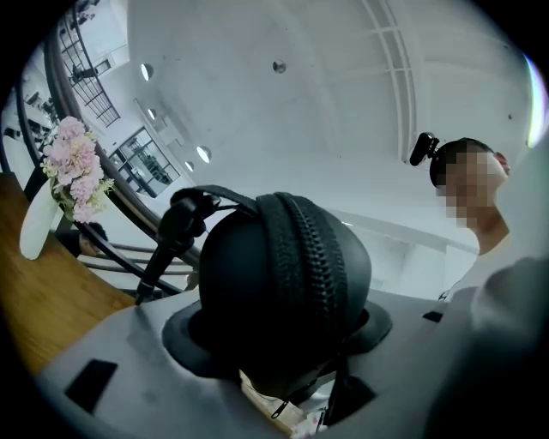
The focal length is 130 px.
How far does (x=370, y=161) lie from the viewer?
178.9 cm

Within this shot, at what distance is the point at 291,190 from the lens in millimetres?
2113

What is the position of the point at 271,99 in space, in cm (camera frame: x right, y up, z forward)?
(-11.3, 242.4, 210.1)

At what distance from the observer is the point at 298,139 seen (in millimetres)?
2456

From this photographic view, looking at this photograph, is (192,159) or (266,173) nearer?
(266,173)

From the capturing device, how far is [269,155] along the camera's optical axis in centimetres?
326.5

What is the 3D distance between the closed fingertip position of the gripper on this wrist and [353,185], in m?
1.86

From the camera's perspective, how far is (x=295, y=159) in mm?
2894

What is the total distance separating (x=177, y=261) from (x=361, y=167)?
3167 millimetres

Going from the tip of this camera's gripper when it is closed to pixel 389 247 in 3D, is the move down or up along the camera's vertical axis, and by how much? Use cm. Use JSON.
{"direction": "down", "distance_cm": 64.1}

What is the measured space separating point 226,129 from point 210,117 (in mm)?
729

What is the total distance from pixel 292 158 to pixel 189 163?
15.480 ft

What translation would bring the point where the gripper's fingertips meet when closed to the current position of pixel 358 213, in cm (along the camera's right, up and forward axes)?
(86.8, 9.9, 114.2)

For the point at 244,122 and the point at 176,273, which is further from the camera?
the point at 244,122

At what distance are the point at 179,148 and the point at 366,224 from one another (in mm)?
6847

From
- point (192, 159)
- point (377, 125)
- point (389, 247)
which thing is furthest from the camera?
point (192, 159)

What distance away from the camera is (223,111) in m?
2.75

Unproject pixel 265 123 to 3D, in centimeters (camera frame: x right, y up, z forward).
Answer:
(-26.5, 219.2, 258.3)

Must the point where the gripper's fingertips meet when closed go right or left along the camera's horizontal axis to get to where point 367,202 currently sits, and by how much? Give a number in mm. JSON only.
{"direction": "right", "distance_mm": 1021}

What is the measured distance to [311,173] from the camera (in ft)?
7.25

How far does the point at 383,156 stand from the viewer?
166.0 cm

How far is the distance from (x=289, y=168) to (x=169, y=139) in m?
5.28

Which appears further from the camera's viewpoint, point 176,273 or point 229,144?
point 229,144

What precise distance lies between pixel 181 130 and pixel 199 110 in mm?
1677

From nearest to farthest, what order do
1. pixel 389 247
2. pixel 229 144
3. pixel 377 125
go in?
pixel 377 125 < pixel 389 247 < pixel 229 144

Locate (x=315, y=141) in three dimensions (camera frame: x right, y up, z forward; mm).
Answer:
(747, 1514, 2266)

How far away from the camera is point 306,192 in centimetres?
189.8
